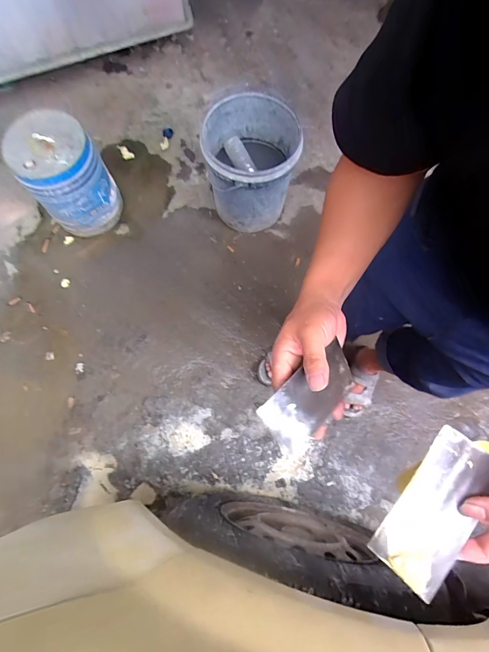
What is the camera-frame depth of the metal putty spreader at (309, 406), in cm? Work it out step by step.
Opposite edges: (272, 435), (347, 362)
Real size parallel to the image plane ≈ 11.2 cm
Size in pixels = √((347 - 272)² + (435 - 362)²) = 105 px
Focal length ≈ 350 px
Distance = focal length × real size / size in pixels = 350 × 11.2 / 105 = 37.3 cm
